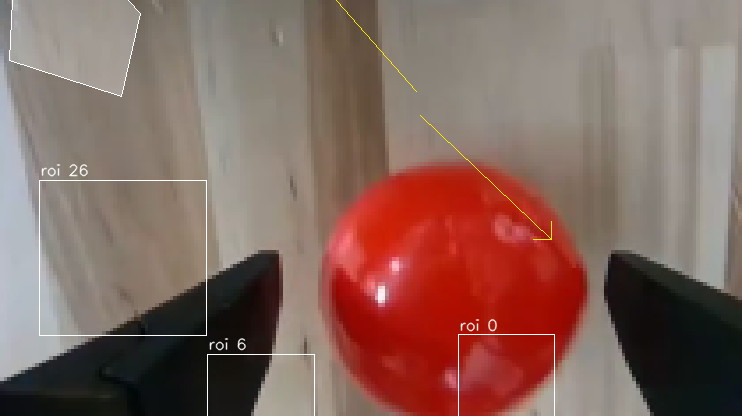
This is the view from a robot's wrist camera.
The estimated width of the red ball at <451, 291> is 51 millimeters.
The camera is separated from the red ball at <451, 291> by 95 millimeters.
